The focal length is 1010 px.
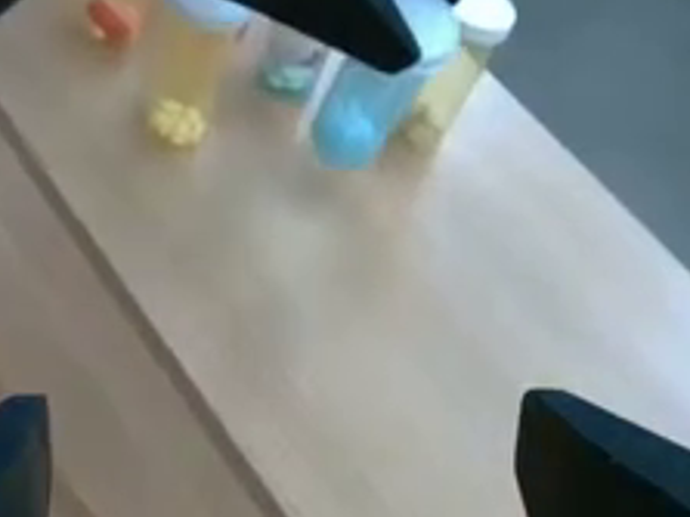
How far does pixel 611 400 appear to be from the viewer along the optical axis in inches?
13.38

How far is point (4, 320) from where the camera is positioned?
448 millimetres

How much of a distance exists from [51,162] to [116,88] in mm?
45

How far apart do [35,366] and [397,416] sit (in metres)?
0.201

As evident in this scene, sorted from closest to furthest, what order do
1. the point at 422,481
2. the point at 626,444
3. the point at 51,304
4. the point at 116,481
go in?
the point at 626,444 → the point at 422,481 → the point at 116,481 → the point at 51,304

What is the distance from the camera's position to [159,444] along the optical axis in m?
0.436

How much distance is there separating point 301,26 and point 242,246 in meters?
0.088

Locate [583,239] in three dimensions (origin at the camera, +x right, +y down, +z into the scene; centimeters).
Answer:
(8.5, -0.7, 38.4)

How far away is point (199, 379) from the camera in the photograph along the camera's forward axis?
11.59 inches

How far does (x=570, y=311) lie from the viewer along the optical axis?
359 mm

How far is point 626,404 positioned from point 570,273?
0.052 metres

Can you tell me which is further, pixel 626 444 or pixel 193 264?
pixel 193 264

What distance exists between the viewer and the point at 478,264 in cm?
35.9

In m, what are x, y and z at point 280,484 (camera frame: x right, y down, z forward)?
(-0.019, 0.063, 0.282)

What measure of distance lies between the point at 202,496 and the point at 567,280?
0.584 feet

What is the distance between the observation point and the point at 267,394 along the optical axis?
0.981 ft

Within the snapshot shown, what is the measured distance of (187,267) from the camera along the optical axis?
0.318 meters

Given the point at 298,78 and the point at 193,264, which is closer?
the point at 193,264

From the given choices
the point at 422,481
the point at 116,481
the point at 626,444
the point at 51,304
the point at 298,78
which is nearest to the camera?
the point at 626,444

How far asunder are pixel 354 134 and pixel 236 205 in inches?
1.96

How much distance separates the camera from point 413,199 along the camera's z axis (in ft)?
1.211

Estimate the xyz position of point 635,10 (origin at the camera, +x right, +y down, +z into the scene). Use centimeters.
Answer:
(64.9, -56.3, 240.1)
